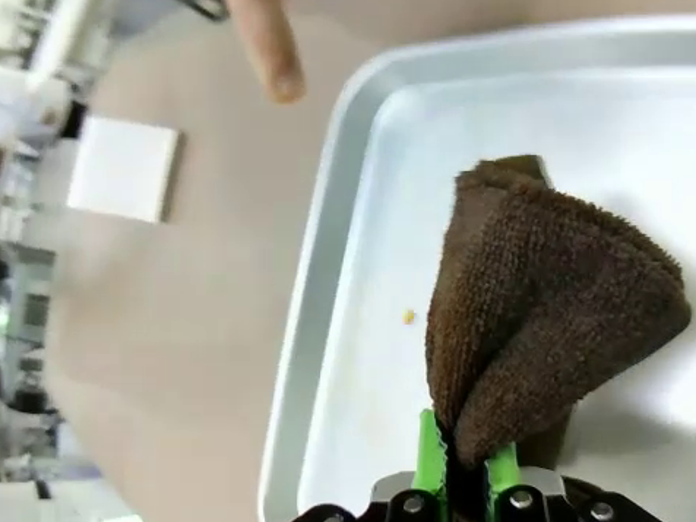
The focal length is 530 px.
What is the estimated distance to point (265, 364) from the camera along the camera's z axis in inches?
15.96

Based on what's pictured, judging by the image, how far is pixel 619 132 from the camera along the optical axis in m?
0.24

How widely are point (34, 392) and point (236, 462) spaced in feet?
6.73

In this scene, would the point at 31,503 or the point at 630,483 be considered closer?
the point at 630,483

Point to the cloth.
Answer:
(543,307)

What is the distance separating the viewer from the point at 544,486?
102 millimetres

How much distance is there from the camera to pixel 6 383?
185.0cm

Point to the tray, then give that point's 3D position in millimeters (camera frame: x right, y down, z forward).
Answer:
(325, 258), at (-15, -2, 355)

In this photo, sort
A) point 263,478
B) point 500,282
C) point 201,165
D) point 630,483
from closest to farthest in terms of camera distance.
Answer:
point 500,282 → point 630,483 → point 263,478 → point 201,165

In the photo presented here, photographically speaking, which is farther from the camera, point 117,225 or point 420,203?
point 117,225

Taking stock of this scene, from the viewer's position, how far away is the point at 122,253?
25.67 inches

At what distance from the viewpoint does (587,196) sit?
24.7 centimetres

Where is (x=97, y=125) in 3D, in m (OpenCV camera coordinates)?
(-0.286, -0.157, 0.552)

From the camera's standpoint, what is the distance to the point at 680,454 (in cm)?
19.4

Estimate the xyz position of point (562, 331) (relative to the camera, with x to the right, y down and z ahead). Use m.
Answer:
(0.049, 0.016, 0.116)

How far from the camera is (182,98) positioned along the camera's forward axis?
59.8 centimetres

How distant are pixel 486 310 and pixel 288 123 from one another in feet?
1.14

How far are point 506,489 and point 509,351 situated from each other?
34 mm

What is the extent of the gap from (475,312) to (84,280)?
30.39 inches
